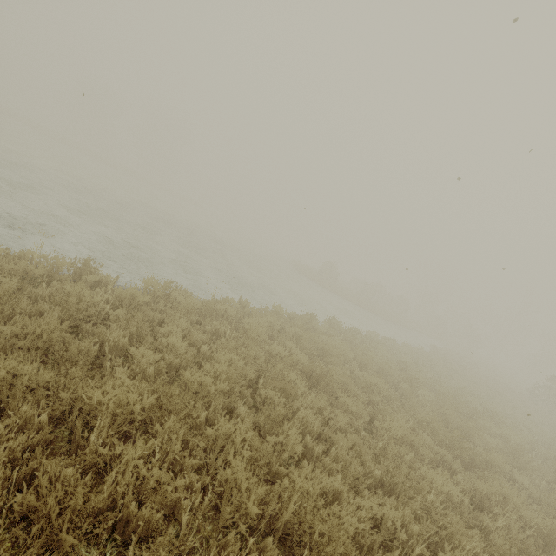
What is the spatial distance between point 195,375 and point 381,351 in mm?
9755

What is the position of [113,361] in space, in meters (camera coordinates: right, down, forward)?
(-2.50, 1.27, 4.21)

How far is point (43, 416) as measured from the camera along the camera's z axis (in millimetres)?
2660

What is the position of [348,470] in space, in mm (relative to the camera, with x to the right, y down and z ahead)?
(1062, 2885, 4168)

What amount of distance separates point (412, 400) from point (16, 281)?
931cm

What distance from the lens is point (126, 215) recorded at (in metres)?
15.7

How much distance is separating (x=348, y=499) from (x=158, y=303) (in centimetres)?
527

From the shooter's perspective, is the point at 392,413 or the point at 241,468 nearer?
the point at 241,468

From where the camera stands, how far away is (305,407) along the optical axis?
5.30 m

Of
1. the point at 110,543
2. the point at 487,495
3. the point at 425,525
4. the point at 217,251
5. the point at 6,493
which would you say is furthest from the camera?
the point at 217,251

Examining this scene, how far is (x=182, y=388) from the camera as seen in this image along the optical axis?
4.45 meters

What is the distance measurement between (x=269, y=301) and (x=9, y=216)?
9492 millimetres

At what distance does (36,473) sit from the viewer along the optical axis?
223 centimetres

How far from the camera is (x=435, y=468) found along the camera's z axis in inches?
233

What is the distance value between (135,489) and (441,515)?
4617 millimetres

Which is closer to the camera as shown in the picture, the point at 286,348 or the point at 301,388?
the point at 301,388

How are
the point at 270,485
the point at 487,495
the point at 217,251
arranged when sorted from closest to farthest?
the point at 270,485
the point at 487,495
the point at 217,251

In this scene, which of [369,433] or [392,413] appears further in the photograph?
[392,413]

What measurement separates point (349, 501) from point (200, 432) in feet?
7.25
